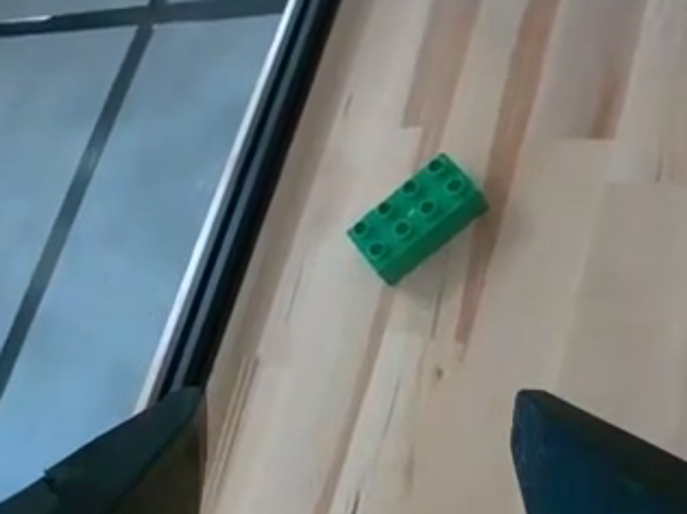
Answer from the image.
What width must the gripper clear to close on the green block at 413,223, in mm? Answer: I'd put it at 36 millimeters.
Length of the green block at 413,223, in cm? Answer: It's 6.4 centimeters long.
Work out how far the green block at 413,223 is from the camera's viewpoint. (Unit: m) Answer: The green block at 413,223 sits about 0.352 meters away.
